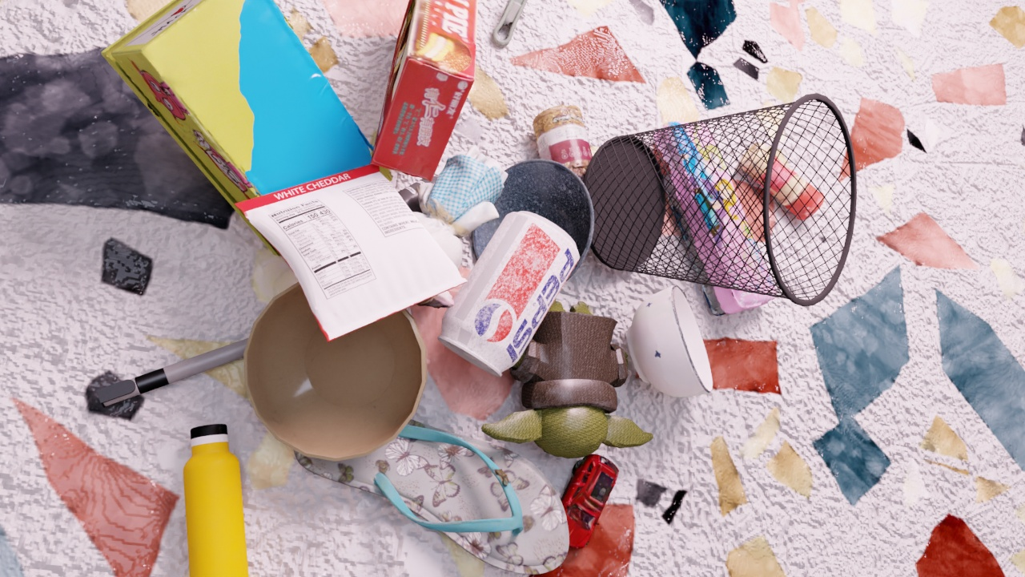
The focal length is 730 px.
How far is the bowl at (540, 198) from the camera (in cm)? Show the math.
Opposite edges: (472, 234), (593, 233)
True size ≈ 12.3 cm
Size in pixels = √((593 - 472)² + (234 - 233)²) = 121 px
Depth = focal length · true size / size in pixels = 730 · 12.3 / 121 = 74.2 cm
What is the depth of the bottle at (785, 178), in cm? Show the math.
Opposite edges: (747, 149), (812, 214)
True size ≈ 11.3 cm
Size in pixels = √((812 - 747)² + (214 - 149)²) = 92 px
Depth = focal length · true size / size in pixels = 730 · 11.3 / 92 = 89.7 cm
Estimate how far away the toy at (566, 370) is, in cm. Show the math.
Opposite edges: (485, 433), (651, 433)
True size ≈ 16.0 cm
Size in pixels = 651 - 485 = 166 px
Depth = focal length · true size / size in pixels = 730 · 16.0 / 166 = 70.4 cm
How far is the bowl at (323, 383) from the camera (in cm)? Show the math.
Opposite edges: (245, 372), (426, 372)
True size ≈ 15.3 cm
Size in pixels = 426 - 245 = 181 px
Depth = focal length · true size / size in pixels = 730 · 15.3 / 181 = 61.7 cm
